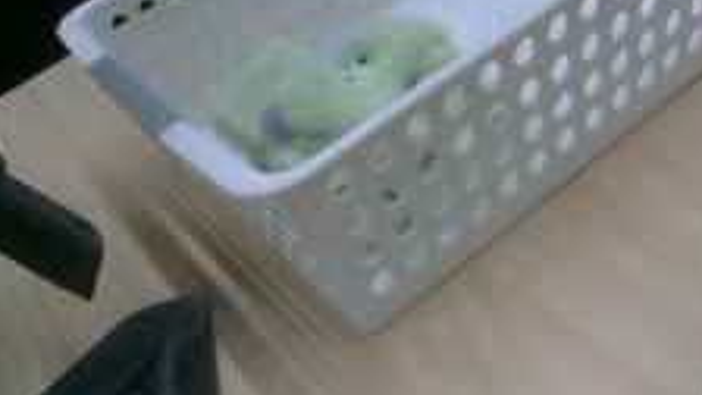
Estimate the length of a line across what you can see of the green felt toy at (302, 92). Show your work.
Real size ≈ 9.4 cm
Opposite edges: (233, 141), (413, 15)
Apparent size = √((413 − 233)² + (141 − 15)²) = 220 px
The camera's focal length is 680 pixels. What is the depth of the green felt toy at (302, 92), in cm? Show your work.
Distance = focal length × real size / apparent size = 680 × 9.4 / 220 = 29.1 cm
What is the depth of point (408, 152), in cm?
20.5
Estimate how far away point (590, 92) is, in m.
0.247
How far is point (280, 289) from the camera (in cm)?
27.6
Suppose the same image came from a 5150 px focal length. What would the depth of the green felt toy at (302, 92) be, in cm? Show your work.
Distance = focal length × real size / apparent size = 5150 × 9.4 / 220 = 220.0 cm
